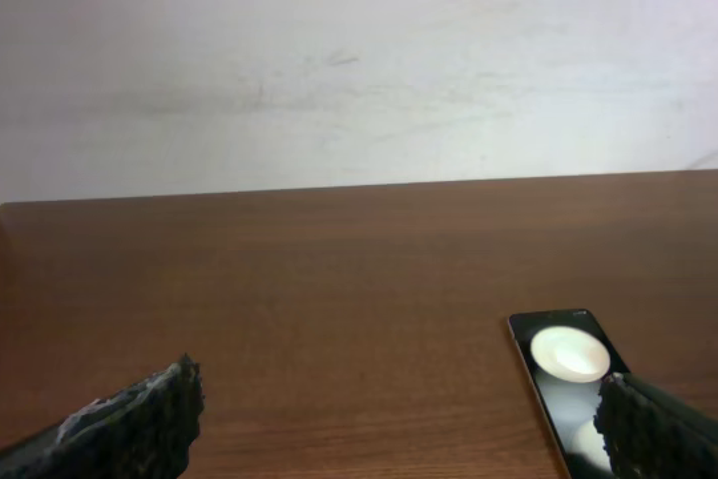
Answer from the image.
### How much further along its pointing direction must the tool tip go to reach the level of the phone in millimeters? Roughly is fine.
181 mm forward.

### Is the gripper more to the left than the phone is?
Yes.

